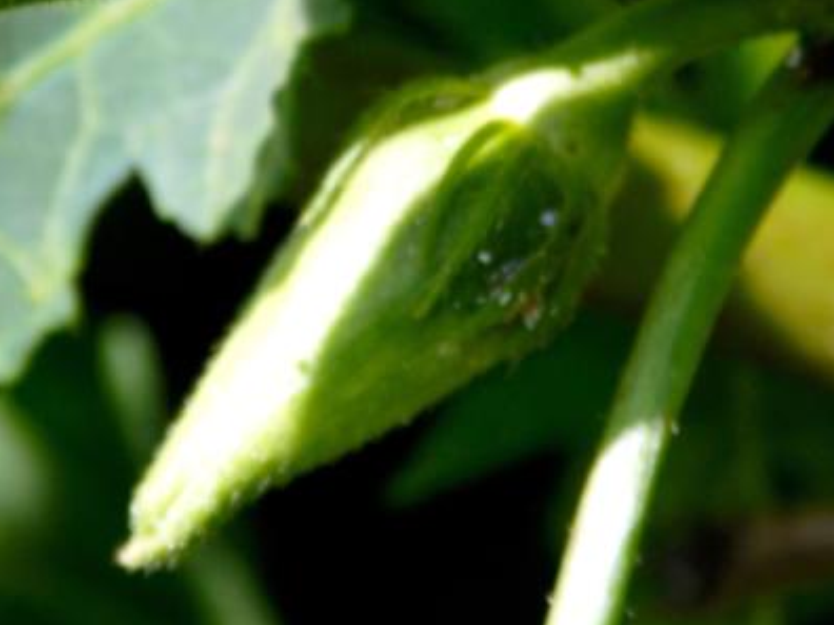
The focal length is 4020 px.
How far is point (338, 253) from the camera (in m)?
0.186
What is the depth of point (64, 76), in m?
0.237
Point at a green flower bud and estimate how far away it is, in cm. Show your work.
Position in the image: (394, 287)
Opposite edges: (121, 556), (605, 93)
Size in the image = √((605 - 121)² + (556 - 93)²) = 670 px
Real size ≈ 3.1 cm
Distance = focal length · real size / size in the image = 4020 · 3.1 / 670 = 18.6 cm
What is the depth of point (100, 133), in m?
0.236
